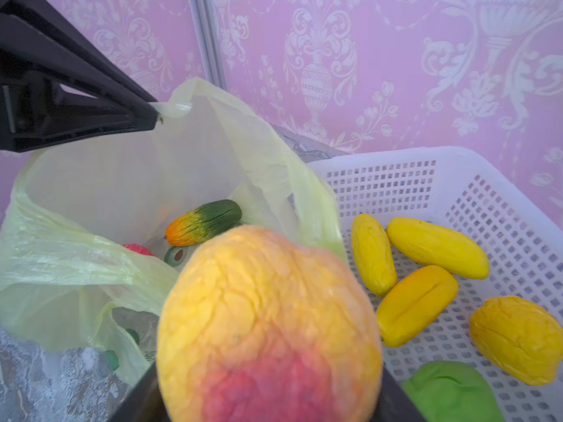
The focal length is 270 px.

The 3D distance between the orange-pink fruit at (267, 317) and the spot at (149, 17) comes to seven hundred sixteen millimetres.
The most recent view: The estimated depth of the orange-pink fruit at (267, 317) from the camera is sixty-five millimetres.
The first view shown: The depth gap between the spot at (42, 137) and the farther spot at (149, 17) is four hundred sixteen millimetres.
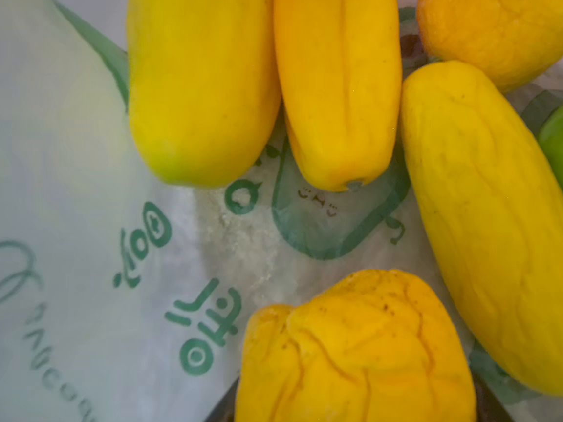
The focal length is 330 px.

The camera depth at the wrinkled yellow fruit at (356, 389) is sixty-four millimetres.
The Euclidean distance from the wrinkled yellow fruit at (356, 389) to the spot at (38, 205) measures one hundred fifty-two millimetres.
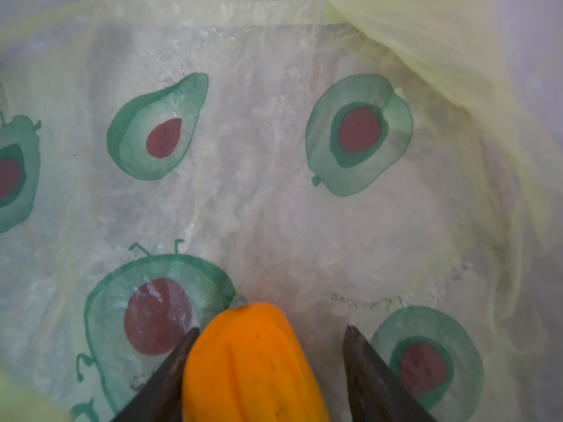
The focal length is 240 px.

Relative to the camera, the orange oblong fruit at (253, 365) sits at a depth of seventy-four millimetres.
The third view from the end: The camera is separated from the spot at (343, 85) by five hundred thirty-five millimetres.
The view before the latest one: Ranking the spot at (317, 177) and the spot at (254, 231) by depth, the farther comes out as the spot at (254, 231).
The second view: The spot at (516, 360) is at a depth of ninety-four millimetres.
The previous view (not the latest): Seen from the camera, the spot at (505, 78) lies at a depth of one hundred twelve millimetres.
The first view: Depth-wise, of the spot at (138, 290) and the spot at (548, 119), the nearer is the spot at (138, 290).
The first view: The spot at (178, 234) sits four hundred twenty-eight millimetres from the camera.
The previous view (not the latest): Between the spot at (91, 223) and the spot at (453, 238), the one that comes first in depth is the spot at (453, 238).
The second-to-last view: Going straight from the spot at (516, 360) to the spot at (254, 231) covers one hundred eight millimetres.
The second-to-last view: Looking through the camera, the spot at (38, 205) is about one hundred sixty-two millimetres away.
